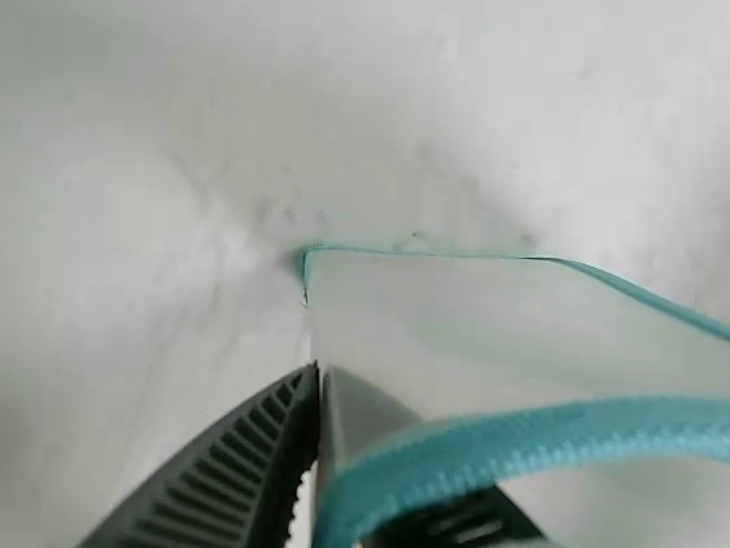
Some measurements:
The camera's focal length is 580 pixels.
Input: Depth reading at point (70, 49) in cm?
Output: 24.8 cm
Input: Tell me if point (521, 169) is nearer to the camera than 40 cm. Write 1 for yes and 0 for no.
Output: 1
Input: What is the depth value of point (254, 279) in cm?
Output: 26.7 cm
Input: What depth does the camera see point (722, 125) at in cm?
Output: 27.4 cm
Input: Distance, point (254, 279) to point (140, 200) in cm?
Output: 6.1 cm
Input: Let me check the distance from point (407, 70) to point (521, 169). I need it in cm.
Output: 6.8 cm
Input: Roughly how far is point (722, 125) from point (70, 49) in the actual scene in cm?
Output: 29.4 cm
